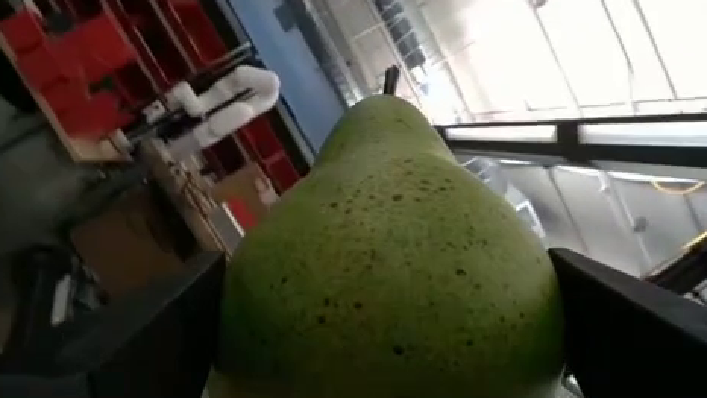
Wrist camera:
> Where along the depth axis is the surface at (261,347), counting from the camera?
0.08 metres
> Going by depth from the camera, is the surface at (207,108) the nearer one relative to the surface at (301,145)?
Yep
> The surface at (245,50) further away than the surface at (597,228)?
Yep
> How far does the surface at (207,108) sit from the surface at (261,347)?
2.35 metres
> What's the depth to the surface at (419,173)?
0.09 metres
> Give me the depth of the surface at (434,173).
0.09 metres
